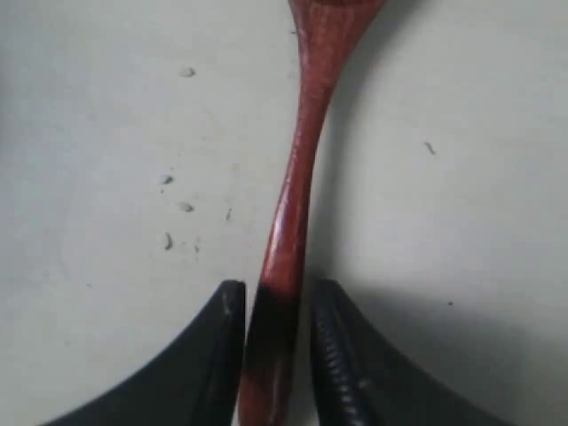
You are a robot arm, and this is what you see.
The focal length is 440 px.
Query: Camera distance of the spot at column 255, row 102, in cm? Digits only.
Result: 13.6
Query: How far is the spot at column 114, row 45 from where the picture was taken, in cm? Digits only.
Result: 13.7
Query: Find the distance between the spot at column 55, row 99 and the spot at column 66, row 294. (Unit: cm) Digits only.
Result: 6.0
